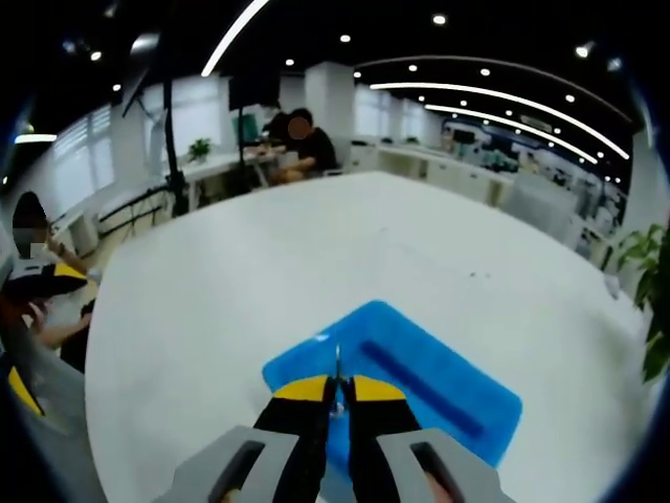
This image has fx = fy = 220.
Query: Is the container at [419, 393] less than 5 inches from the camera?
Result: No.
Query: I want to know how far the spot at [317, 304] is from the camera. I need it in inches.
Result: Maybe 10.7 inches.
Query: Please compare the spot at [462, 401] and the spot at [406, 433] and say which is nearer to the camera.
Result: Should be the spot at [406, 433].
